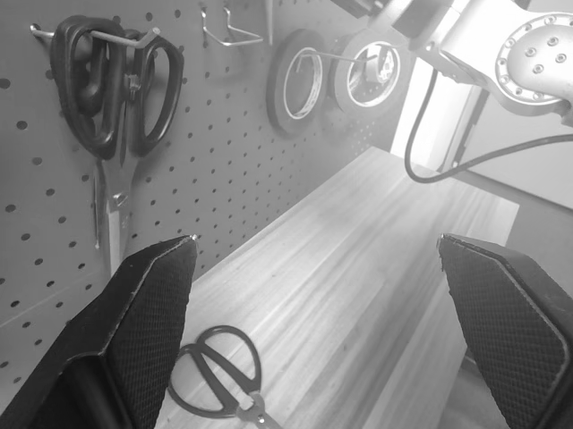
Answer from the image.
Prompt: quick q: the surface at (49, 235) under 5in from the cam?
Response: no

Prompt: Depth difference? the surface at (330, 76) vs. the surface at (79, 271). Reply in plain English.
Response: The depth of the surface at (330, 76) minus the depth of the surface at (79, 271) comes out to 6.0in.

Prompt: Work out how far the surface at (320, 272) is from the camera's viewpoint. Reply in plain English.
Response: The range from the camera to the surface at (320, 272) is 17.1in.

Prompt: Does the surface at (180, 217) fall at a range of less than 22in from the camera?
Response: yes

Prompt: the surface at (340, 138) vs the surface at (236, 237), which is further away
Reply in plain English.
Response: From the camera's viewpoint, the farther of the surface at (340, 138) and the surface at (236, 237) is the surface at (340, 138).

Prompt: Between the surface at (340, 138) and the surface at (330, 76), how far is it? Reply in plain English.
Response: The actual distance between the surface at (330, 76) and the surface at (340, 138) is close to 6.0in.

